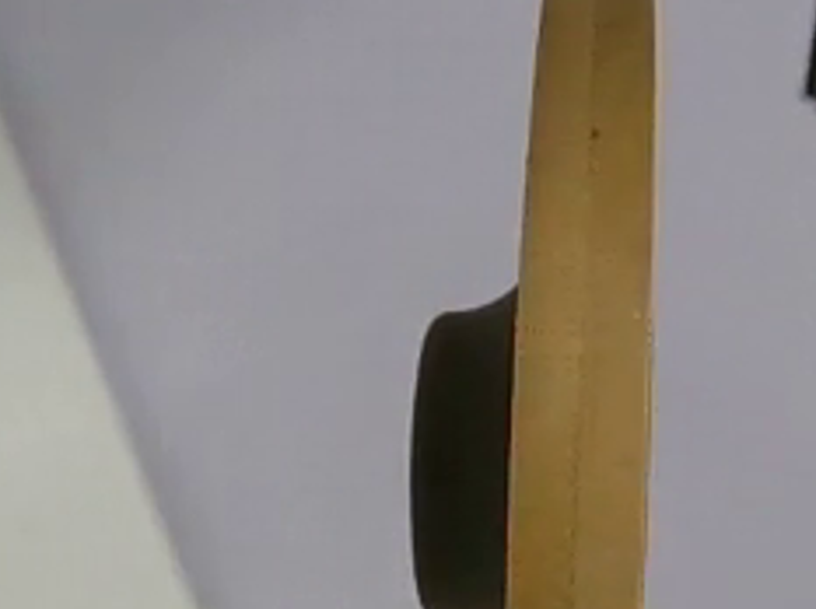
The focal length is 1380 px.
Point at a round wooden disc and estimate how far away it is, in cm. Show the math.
Pixel: (590, 180)
Endpoints: (508, 464), (645, 468)
Size in pixels = √((645 - 508)² + (468 - 464)²) = 137 px
Real size ≈ 1.2 cm
Depth = focal length · real size / size in pixels = 1380 · 1.2 / 137 = 12.1 cm
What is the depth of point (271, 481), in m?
0.682
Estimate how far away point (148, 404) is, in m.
0.683
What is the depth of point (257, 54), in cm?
64.3
